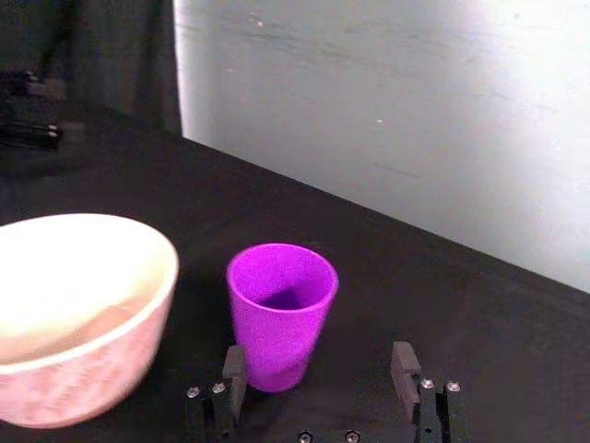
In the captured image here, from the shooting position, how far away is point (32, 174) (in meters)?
0.459

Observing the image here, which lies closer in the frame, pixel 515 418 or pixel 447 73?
pixel 515 418

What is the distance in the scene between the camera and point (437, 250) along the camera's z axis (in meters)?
0.410

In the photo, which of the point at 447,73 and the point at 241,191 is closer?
the point at 241,191

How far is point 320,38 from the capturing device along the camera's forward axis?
0.731 metres

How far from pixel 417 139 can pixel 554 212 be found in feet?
0.878

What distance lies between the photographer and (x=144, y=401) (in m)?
0.231

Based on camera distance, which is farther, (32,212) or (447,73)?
(447,73)

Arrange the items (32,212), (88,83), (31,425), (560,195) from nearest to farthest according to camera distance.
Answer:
(31,425), (32,212), (560,195), (88,83)

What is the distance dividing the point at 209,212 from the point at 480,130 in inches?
19.59

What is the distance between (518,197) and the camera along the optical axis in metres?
0.644

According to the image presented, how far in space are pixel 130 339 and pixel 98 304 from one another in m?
0.109

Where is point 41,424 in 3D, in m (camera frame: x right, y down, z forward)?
(-0.131, 0.104, 0.186)

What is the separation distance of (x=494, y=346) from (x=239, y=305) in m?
0.232

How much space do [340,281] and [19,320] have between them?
254 mm

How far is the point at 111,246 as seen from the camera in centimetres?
26.0

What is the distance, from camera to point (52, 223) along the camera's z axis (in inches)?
9.73

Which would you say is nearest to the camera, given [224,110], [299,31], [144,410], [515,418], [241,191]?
[144,410]

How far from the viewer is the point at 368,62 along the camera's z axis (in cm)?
69.6

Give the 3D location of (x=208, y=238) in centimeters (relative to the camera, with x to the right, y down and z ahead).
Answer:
(-9.1, 1.7, 38.7)

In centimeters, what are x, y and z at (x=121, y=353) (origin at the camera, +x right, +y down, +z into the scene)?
(-8.6, 6.6, 18.0)

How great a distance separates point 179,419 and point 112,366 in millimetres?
70

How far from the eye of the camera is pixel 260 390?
248 mm
